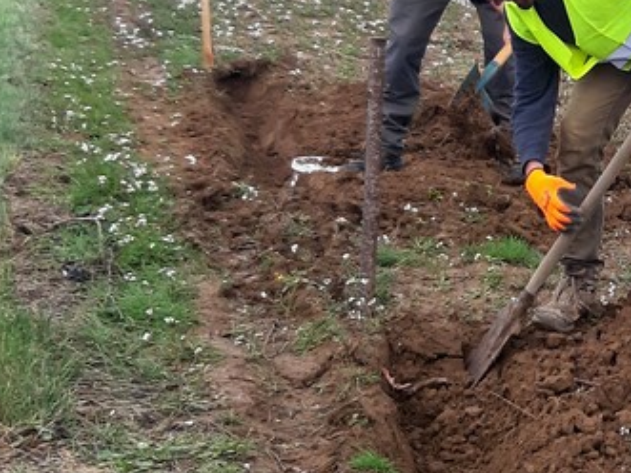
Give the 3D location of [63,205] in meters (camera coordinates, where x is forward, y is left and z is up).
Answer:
(6.79, 1.31, 0.18)

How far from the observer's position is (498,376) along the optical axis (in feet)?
17.3

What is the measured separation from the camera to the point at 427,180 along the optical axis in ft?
24.0

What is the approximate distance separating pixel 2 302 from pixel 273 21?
6.71 meters

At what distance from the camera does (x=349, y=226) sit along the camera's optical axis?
263 inches

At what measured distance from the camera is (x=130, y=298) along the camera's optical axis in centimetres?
577

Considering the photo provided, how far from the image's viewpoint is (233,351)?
5488 mm

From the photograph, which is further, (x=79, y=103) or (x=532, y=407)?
(x=79, y=103)

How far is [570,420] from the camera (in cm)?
466

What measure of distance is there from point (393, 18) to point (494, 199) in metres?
1.32

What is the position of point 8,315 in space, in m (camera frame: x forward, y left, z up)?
(5.30, 1.23, -0.31)

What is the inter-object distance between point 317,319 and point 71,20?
571cm

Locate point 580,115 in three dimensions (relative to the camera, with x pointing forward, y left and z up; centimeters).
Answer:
(509, -114, 52)

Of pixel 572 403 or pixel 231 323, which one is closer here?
pixel 572 403

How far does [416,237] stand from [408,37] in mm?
1426

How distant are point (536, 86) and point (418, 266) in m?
1.45

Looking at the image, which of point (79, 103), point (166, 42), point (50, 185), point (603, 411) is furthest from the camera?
point (166, 42)

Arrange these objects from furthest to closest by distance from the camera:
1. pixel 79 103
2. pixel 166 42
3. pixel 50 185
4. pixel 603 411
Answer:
pixel 166 42 → pixel 79 103 → pixel 50 185 → pixel 603 411

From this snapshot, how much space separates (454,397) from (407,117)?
2.79m

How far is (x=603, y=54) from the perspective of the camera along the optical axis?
193 inches

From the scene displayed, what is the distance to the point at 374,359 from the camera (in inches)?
210

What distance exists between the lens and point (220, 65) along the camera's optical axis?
1003cm

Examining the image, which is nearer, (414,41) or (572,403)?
(572,403)
